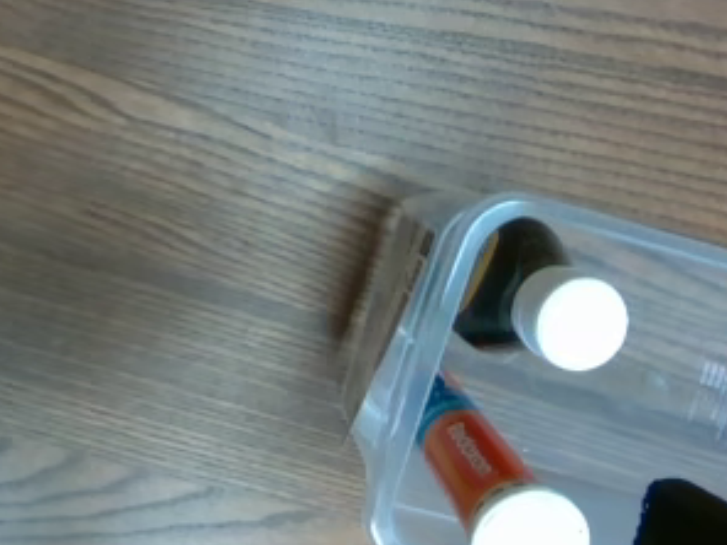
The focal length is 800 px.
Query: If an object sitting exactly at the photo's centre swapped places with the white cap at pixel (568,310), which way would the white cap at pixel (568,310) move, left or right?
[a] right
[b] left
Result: b
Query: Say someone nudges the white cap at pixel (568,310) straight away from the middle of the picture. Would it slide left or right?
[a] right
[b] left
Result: a
